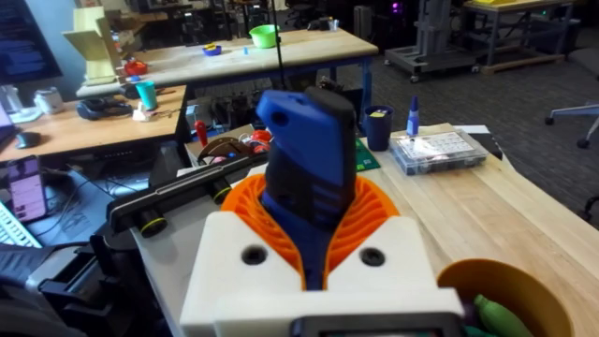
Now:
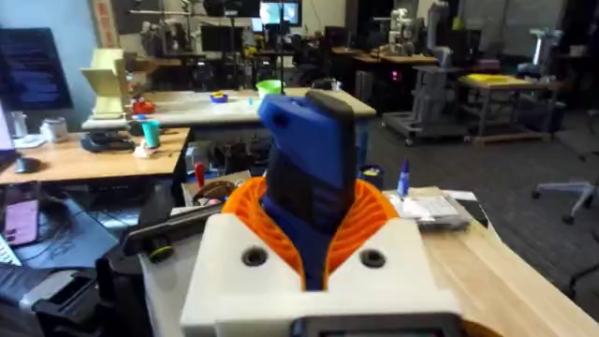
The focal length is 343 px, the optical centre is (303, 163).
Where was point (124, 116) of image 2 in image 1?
[117, 79]
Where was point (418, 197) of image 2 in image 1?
[429, 135]
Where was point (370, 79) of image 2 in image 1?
[369, 13]
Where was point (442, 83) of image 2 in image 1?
[446, 11]
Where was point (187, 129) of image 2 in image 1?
[184, 87]
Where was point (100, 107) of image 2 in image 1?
[92, 72]
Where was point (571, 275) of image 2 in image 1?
[587, 200]
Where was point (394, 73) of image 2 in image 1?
[395, 5]
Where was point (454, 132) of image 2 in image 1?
[461, 63]
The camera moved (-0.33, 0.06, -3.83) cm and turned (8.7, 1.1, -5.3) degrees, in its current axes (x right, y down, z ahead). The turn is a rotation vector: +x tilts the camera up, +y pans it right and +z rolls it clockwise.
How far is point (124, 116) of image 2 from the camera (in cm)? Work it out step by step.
Same point in image 1: (117, 79)
Lens distortion: small
Without the rotation = (117, 79) rotated by (-8.7, -1.1, 5.3) degrees = (120, 115)
Disparity in x = 120 - 124 = -4 px, too small to triangulate
Depth by eye: about 199.2 cm
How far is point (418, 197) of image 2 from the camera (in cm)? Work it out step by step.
Same point in image 1: (429, 135)
Lens distortion: small
Without the rotation = (429, 135) rotated by (-8.7, -1.1, 5.3) degrees = (421, 199)
Disparity in x = 421 - 418 = 3 px, too small to triangulate
Depth by eye: about 94.3 cm
